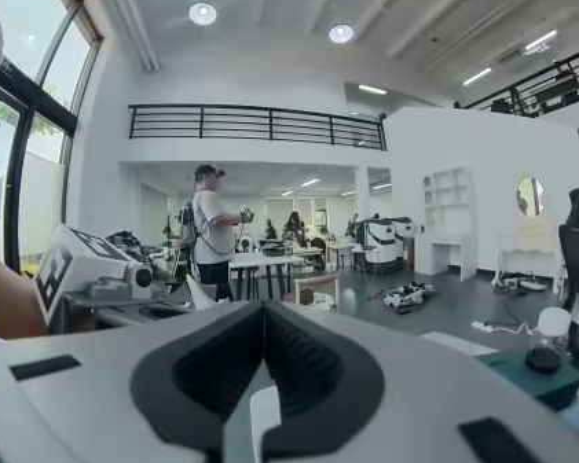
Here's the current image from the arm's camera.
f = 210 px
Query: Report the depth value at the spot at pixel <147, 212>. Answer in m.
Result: It's 4.684 m away.
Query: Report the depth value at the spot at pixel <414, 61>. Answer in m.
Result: It's 4.673 m away.
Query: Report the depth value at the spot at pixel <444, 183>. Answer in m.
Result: It's 3.316 m away.
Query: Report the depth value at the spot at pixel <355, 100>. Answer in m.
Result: It's 5.088 m away.
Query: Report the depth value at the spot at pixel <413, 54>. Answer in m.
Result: It's 4.397 m away.
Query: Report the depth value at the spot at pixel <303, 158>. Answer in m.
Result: It's 4.232 m away.
